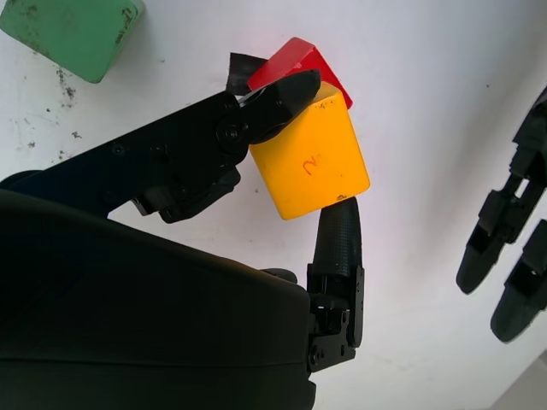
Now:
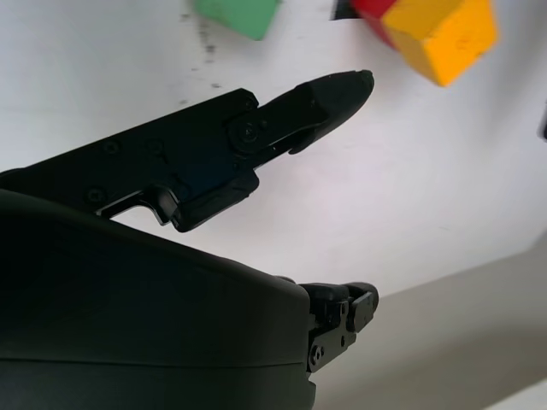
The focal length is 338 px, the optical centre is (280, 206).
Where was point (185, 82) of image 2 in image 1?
[37, 124]
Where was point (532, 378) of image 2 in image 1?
out of view
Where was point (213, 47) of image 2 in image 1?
[74, 92]
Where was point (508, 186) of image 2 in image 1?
[457, 324]
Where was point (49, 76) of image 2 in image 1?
out of view
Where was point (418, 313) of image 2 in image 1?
out of view
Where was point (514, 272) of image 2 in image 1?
out of view
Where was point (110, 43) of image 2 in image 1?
out of view
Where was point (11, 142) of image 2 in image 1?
out of view
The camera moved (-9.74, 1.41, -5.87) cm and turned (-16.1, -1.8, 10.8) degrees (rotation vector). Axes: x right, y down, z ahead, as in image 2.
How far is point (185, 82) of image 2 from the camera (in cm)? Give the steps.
In image 1: (37, 124)
Lens distortion: small
With the camera's turn undone = (37, 124) rotated by (16.1, 1.8, -10.8) degrees = (10, 70)
Disparity in x = 10 - 185 = -175 px
Pixels from centre = 10 - 280 = -270 px
Depth = (focal length * move right - pixels from centre * move ahead) / disparity = (338 * (-9.74) - (-270) * (-5.87)) / (-175) = (-3292.12 - 1584.9) / (-175) = -4877.02 / (-175) = 27.9 cm
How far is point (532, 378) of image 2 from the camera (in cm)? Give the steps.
In image 1: out of view, so can't triangulate
Estimated depth ≈ 81.6 cm
